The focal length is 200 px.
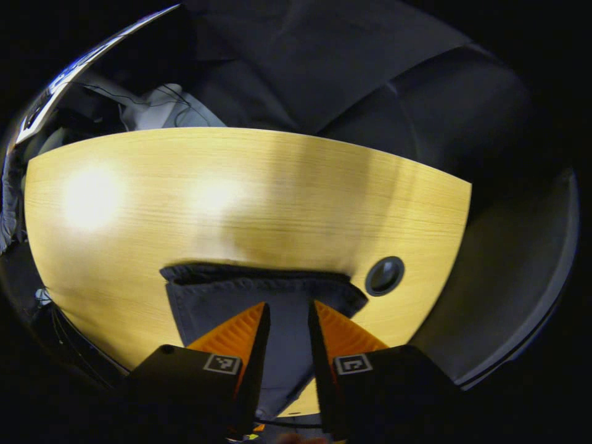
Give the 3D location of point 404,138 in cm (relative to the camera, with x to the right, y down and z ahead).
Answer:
(26.4, -23.2, 38.7)

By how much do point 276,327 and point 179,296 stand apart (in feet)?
0.401

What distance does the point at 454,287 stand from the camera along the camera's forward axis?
224 mm

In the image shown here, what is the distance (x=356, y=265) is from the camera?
0.215 m

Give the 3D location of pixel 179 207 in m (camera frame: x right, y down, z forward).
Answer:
(-0.115, -0.017, 0.170)

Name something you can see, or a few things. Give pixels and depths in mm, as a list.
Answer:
- counter [246,185]: 174 mm
- jeans [265,293]: 191 mm

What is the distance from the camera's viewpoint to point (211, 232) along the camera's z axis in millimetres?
181

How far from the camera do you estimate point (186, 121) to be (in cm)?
72.7

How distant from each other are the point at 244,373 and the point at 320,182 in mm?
176

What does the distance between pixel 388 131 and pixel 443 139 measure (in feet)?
0.520

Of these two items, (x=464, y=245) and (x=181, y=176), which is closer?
(x=181, y=176)

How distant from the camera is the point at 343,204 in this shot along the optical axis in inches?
7.60

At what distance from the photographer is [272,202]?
0.182 m

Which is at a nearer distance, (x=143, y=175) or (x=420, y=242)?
(x=143, y=175)

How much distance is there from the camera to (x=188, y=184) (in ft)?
0.541

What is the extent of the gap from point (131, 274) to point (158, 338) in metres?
0.141

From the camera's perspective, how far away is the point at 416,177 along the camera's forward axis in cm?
19.8

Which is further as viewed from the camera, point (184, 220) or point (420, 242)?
point (420, 242)
